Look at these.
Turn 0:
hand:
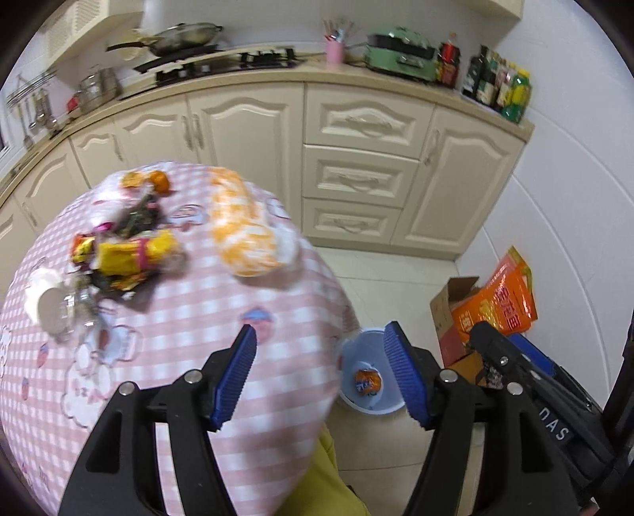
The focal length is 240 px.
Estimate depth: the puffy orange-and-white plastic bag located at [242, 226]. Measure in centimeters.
18.8
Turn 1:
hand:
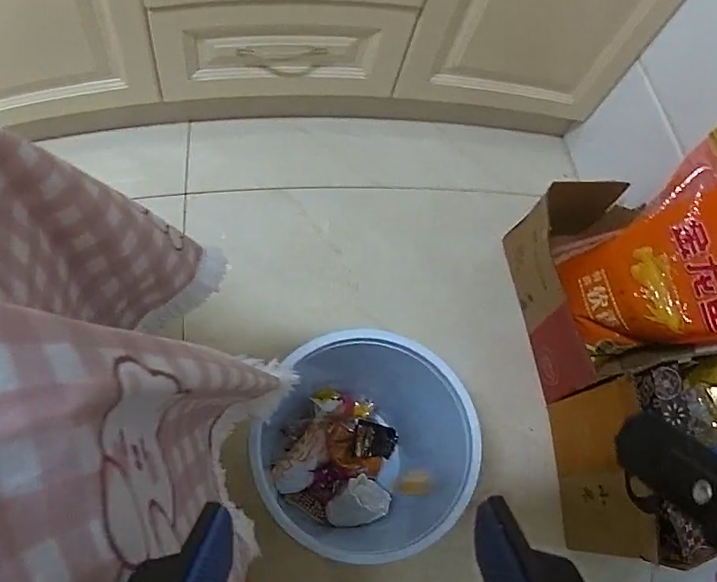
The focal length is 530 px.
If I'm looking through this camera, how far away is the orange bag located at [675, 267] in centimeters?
66.4
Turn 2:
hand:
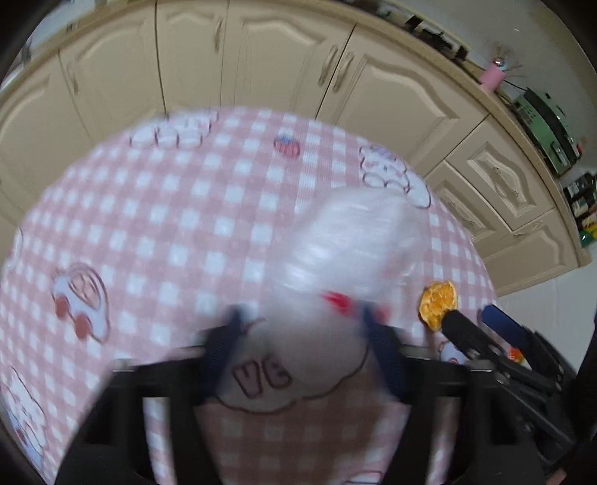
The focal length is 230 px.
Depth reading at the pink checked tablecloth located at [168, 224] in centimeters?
12.1
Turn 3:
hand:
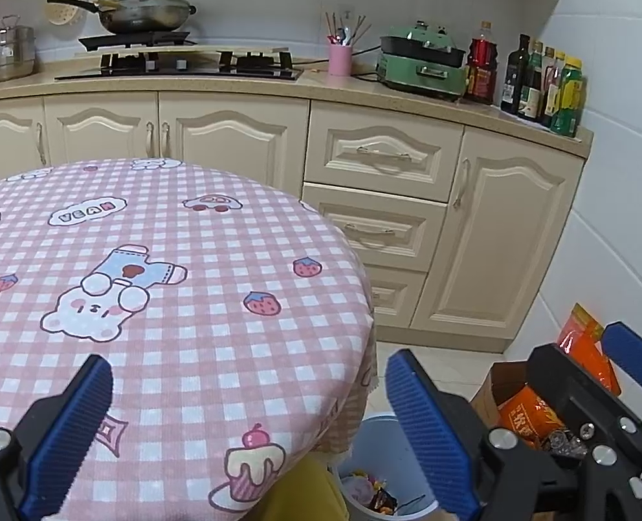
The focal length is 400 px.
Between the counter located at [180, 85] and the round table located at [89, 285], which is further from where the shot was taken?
counter
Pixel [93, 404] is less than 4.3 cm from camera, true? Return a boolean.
False
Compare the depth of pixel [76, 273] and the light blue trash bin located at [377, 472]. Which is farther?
light blue trash bin located at [377, 472]
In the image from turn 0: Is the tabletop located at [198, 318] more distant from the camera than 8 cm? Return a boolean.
True
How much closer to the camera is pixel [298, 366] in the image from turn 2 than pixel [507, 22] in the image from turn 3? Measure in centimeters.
112.8
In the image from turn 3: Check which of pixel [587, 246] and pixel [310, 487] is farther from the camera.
pixel [587, 246]
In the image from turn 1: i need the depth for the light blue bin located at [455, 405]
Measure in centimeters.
56.8
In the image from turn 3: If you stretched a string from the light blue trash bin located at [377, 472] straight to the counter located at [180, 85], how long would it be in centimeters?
108.3
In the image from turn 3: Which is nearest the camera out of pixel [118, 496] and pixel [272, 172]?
pixel [118, 496]
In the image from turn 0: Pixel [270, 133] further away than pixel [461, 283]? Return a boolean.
False
